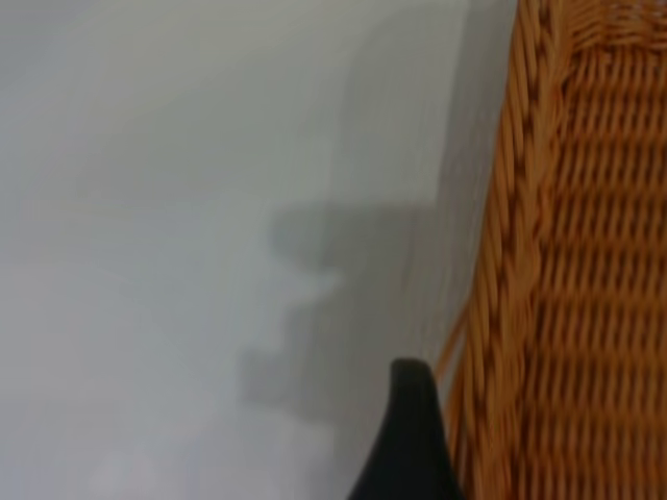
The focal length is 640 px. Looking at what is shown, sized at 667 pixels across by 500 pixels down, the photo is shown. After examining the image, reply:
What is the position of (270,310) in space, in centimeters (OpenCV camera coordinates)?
(-3.5, 2.7, 31.9)

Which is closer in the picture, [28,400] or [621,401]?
[621,401]

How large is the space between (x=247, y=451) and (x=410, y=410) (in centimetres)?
22.5

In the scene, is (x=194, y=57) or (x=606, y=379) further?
(x=194, y=57)

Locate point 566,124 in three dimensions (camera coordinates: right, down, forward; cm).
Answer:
(10.3, -6.1, 29.3)

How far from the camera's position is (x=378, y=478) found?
89 millimetres

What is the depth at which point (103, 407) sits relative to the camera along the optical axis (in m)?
0.322

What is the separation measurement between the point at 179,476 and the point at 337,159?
0.576 ft

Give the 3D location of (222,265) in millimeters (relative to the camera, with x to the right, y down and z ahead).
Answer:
(-60, 4, 324)

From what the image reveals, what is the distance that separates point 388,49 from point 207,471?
23.0 centimetres

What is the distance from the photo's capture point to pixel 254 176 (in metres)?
0.328

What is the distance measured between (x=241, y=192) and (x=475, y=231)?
120 mm

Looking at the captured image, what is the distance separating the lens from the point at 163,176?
1.092 feet

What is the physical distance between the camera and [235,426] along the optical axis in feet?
1.033

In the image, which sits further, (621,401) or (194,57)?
(194,57)

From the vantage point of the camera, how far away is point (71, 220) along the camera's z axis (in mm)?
335

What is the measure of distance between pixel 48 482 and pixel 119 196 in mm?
148

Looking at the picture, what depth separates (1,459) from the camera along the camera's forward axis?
1.062ft

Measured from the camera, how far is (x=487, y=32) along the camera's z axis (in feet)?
1.066

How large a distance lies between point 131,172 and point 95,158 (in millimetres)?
21

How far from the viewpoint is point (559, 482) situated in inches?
10.48
